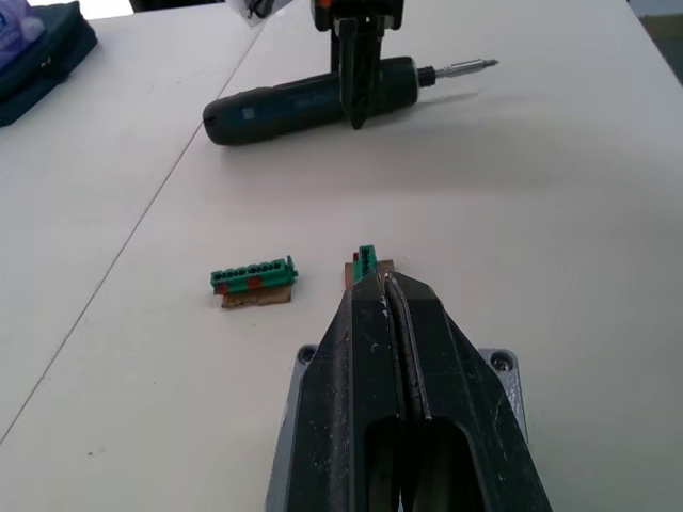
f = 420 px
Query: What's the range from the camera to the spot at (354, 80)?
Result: 9.8 inches
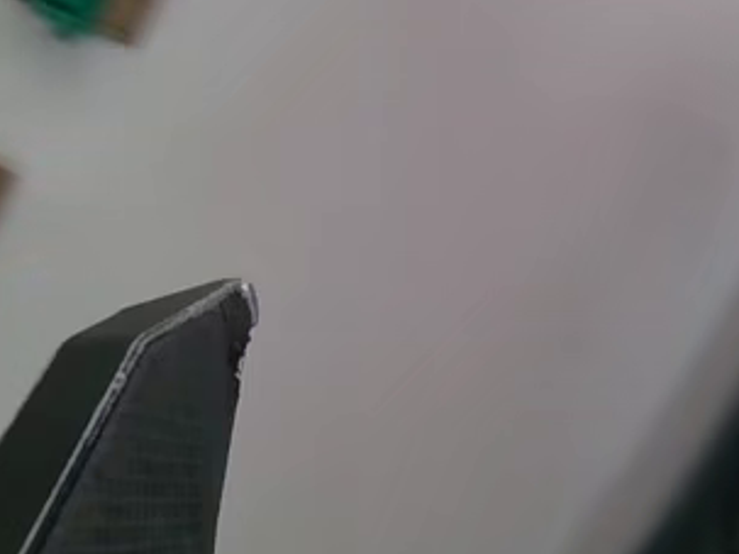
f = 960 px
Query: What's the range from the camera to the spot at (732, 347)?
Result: 7.5 inches
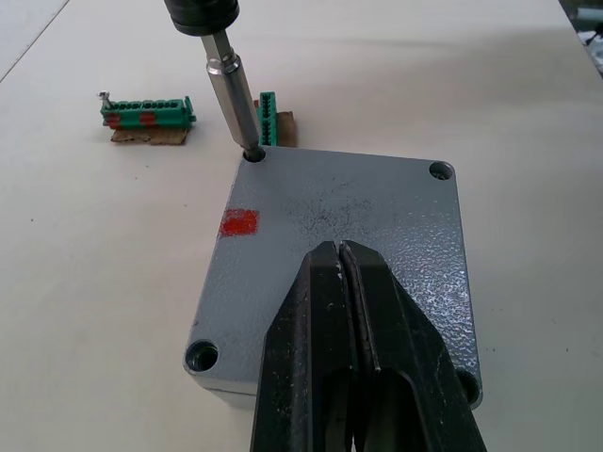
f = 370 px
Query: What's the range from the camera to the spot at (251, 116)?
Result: 3.7 inches
